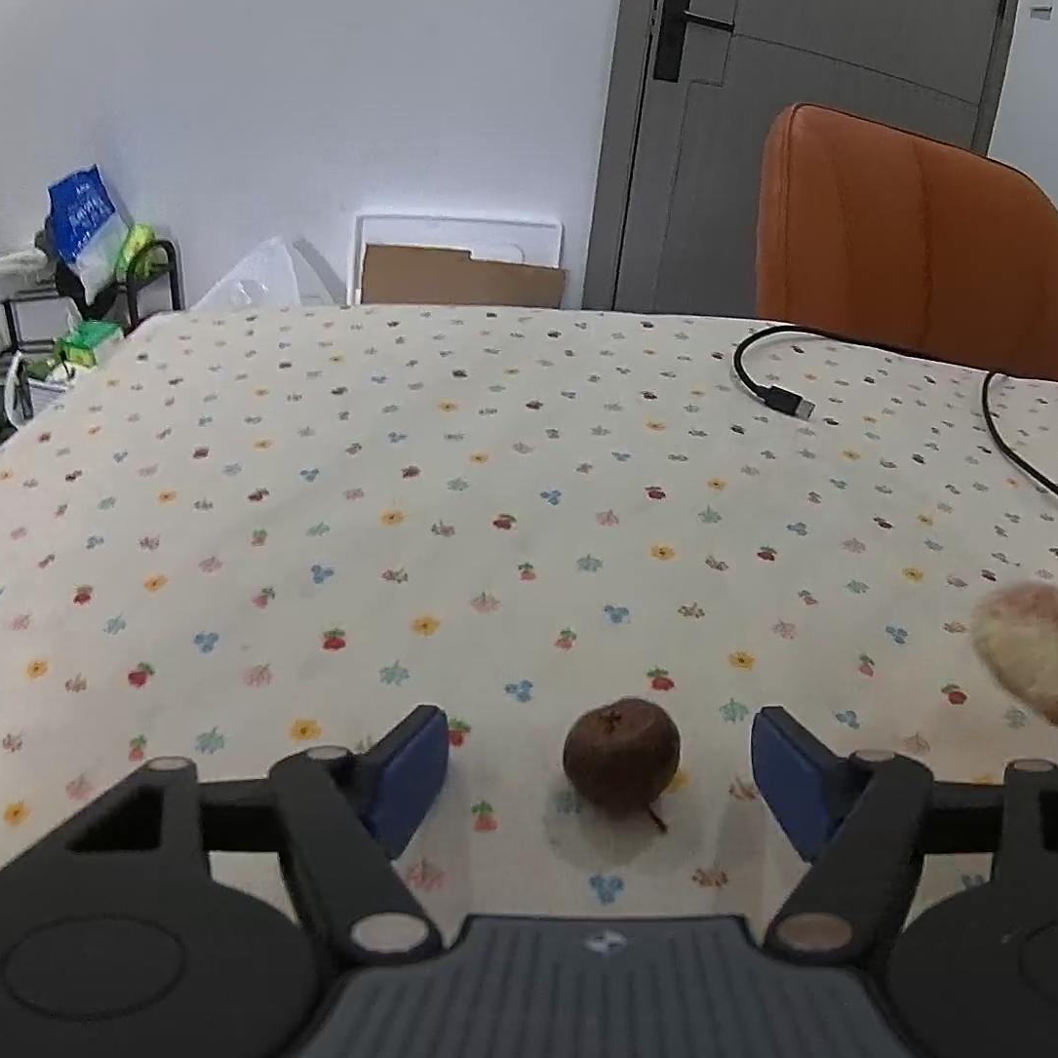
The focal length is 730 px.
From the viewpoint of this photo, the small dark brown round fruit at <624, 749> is 15 cm away.
